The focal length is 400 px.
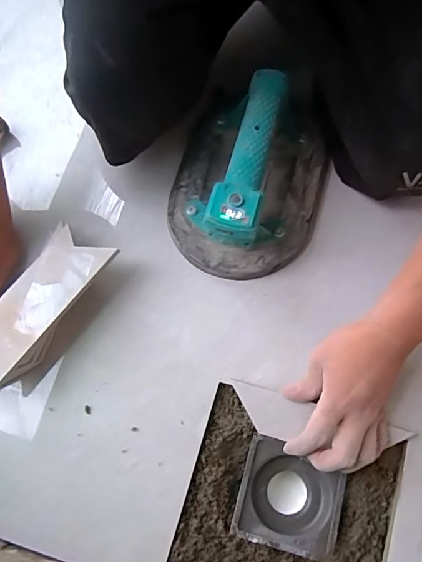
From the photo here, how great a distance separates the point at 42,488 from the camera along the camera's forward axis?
371mm

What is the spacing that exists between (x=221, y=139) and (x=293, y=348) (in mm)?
261

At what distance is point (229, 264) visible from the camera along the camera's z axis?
0.440m

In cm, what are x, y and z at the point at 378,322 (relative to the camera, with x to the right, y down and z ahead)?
(15.1, 3.9, 36.0)

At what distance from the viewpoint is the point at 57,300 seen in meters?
0.400

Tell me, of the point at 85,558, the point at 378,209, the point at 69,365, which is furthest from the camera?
the point at 378,209

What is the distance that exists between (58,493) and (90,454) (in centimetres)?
4.5

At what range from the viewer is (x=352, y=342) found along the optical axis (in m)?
0.365

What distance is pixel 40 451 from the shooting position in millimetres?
384

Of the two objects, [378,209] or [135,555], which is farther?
[378,209]

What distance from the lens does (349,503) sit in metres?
0.378

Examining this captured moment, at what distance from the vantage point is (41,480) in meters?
0.374

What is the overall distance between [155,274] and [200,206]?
0.301ft

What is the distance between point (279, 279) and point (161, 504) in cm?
26.3

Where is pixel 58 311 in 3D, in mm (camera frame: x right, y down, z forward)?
(-152, 33, 396)

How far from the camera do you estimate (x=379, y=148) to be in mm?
403

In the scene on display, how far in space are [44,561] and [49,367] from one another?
18.1cm

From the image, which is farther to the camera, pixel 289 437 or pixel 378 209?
pixel 378 209

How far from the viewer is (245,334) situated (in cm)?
42.7

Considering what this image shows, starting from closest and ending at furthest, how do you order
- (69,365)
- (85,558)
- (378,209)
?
1. (85,558)
2. (69,365)
3. (378,209)

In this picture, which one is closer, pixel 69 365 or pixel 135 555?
pixel 135 555

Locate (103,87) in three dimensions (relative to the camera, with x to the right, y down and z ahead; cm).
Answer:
(-10.4, -18.3, 40.4)

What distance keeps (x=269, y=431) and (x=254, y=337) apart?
99 mm
